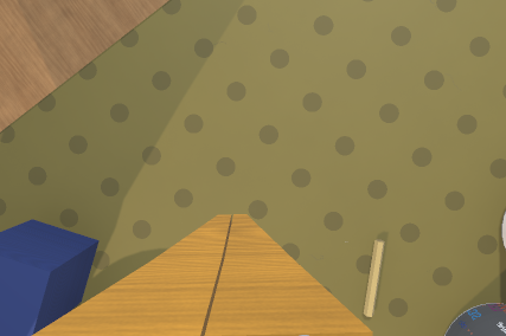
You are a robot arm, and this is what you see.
Operator: Right or left: which way to slide the gripper toward the driver bit at pixel x=373, y=278?
[A] left
[B] right
Robot: B
Operator: Is the gripper to the left of the block at pixel x=21, y=279 in the image?
[A] No
[B] Yes
Robot: A
Operator: in the cam frame, jaws up or down toward the block at pixel x=21, y=279
[A] down
[B] up
Robot: A
Operator: Along the gripper's pointing direction, how far is the fingertip plane from the driver bit at pixel x=373, y=278?
[A] 25 mm
[B] 116 mm
[C] 54 mm
Robot: B
Operator: Give the lateral move that would center the gripper on point x=322, y=75.
[A] left: 54 mm
[B] right: 54 mm
Robot: B
